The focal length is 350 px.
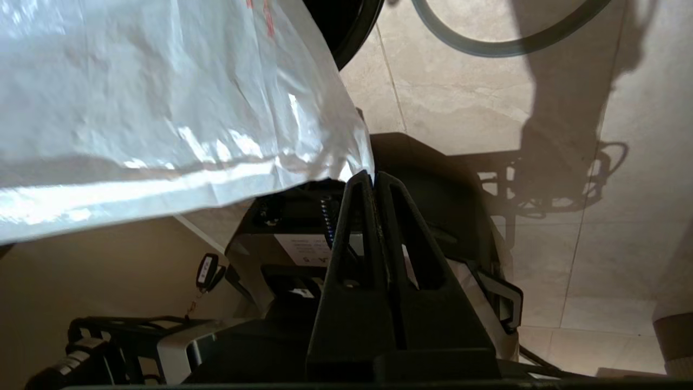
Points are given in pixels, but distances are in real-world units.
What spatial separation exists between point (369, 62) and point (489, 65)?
18.1 centimetres

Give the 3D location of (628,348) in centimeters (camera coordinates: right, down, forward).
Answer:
(86.5, 46.7, 105.3)

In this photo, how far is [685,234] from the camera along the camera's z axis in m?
0.681

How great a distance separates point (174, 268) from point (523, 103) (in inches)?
40.65

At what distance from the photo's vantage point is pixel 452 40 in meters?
0.494

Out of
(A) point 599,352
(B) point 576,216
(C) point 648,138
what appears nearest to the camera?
(C) point 648,138

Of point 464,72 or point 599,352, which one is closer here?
point 464,72

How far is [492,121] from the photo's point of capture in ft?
1.913

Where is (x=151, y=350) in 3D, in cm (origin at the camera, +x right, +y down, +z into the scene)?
(-29.5, 23.2, 52.1)

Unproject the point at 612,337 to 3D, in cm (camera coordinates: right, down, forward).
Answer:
(79.8, 42.2, 103.0)

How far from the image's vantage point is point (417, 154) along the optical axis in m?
0.675

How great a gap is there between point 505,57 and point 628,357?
115.4 centimetres

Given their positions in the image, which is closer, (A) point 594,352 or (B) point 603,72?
(B) point 603,72

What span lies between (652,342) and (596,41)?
3.291ft

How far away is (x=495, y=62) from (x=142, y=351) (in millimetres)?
687

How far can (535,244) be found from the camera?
0.804 m

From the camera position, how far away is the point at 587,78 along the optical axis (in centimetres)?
49.5

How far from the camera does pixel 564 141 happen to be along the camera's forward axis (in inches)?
22.96

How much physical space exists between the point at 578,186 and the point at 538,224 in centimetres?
13.2

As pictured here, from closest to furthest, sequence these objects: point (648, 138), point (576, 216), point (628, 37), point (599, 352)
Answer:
point (628, 37) → point (648, 138) → point (576, 216) → point (599, 352)

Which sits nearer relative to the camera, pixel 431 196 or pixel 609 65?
pixel 609 65

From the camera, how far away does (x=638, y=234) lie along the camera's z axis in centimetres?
71.0

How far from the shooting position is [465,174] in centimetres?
68.8
